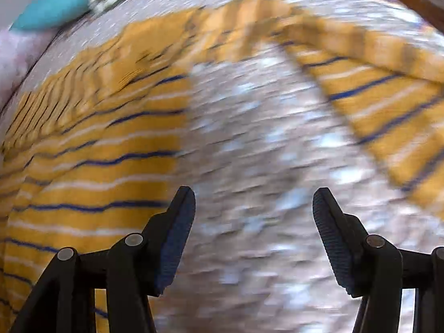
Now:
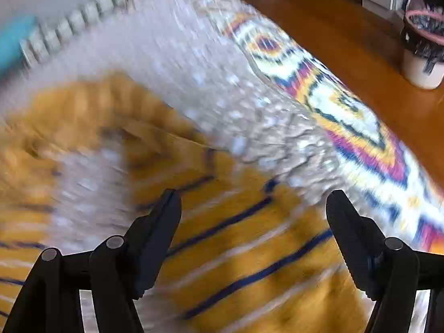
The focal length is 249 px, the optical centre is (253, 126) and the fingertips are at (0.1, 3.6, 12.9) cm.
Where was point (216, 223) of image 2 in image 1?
[411, 108]
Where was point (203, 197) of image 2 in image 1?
[394, 89]
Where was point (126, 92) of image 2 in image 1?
[279, 8]
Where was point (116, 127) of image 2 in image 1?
[272, 38]
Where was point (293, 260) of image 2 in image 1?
out of view
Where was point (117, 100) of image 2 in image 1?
[268, 15]
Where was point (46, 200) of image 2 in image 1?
[182, 106]
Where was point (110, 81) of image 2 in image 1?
out of view
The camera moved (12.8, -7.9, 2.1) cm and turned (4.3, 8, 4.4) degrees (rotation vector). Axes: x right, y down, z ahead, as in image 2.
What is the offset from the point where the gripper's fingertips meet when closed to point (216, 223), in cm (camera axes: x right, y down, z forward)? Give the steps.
Same point in image 1: (411, 108)
Lens distortion: too large to triangulate
Estimated depth ≈ 16.5 cm
Right of the camera ≈ -2.6 cm
Down from the camera ≈ 6.9 cm
Offset = (right, down, depth) - fingertips = (-2.6, 6.9, 16.5) - (0.1, 3.6, 12.9) = (-2.7, 3.3, 3.6) cm
If I closed now, would that point be between the fingertips? no
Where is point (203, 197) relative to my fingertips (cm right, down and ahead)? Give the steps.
Same point in image 1: (394, 89)
Lens distortion: too large to triangulate
Estimated depth ≈ 18.2 cm
Right of the camera ≈ -3.8 cm
Down from the camera ≈ 5.4 cm
Offset = (right, down, depth) - fingertips = (-3.8, 5.4, 18.2) - (0.1, 3.6, 12.9) = (-3.9, 1.8, 5.3) cm
If I closed now, would that point be between the fingertips? no
